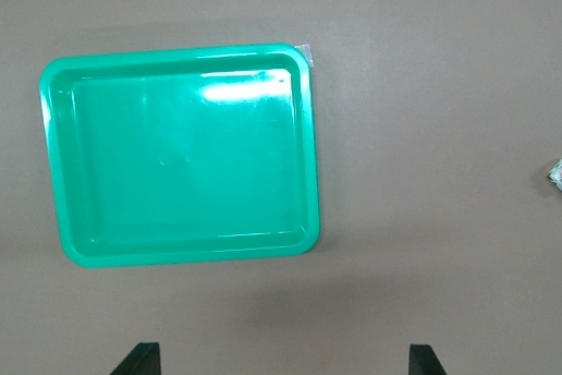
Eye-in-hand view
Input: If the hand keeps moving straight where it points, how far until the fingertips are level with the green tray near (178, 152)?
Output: Something like 39.3 cm.
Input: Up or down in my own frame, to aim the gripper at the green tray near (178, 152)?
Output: It's up.
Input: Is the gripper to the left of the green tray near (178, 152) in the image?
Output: No
